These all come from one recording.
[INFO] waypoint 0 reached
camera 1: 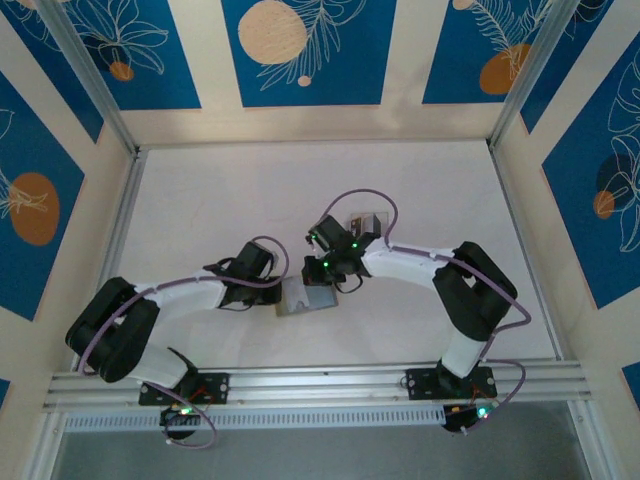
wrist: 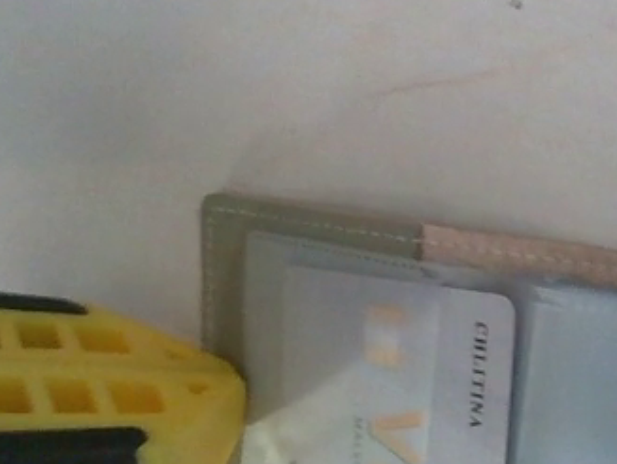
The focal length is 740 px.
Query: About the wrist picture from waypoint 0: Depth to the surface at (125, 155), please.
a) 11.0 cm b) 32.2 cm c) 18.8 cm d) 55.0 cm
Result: c)
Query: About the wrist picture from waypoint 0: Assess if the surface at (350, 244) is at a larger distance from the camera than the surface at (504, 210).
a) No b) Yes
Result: b)
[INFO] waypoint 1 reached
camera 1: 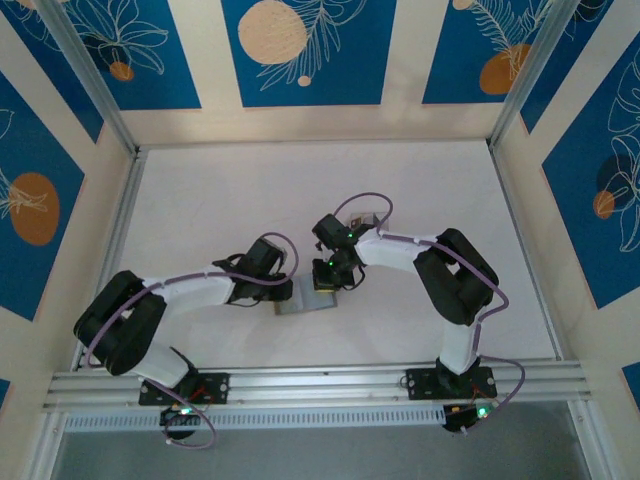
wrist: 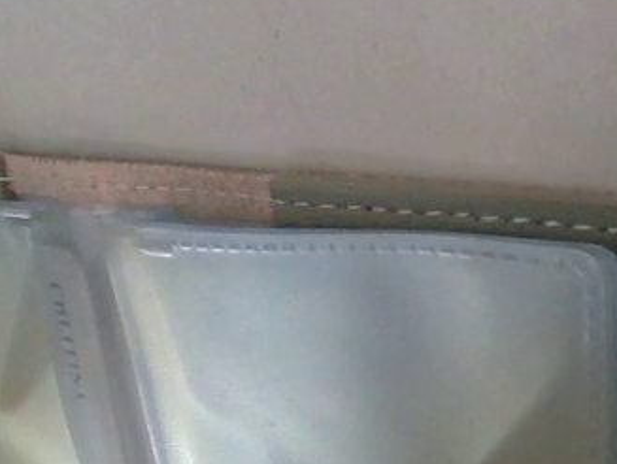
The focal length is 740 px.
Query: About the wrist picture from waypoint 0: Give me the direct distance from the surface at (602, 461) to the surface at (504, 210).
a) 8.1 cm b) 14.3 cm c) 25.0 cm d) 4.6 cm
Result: d)
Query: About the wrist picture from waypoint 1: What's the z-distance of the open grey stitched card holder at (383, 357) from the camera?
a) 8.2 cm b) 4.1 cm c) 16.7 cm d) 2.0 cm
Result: a)
